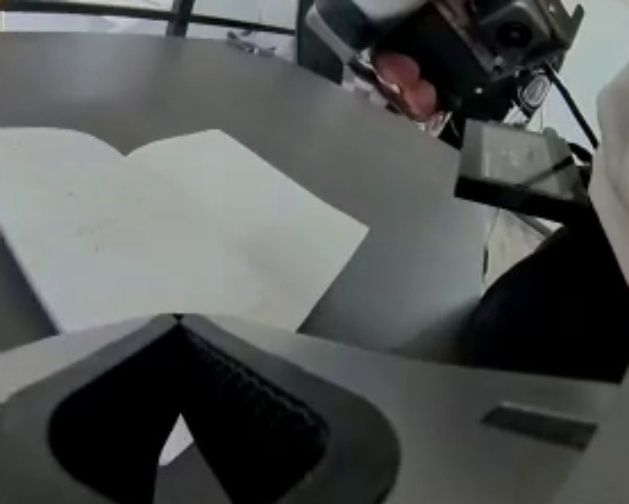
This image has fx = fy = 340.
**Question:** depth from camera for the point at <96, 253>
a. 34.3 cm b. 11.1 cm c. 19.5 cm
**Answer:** c

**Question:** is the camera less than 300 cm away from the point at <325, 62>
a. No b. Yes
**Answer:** b

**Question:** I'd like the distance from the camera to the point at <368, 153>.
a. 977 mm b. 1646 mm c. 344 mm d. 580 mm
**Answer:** d

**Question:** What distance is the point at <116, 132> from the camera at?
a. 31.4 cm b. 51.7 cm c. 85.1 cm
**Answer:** a

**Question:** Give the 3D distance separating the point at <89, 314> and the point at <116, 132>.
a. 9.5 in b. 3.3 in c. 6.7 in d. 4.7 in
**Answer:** a

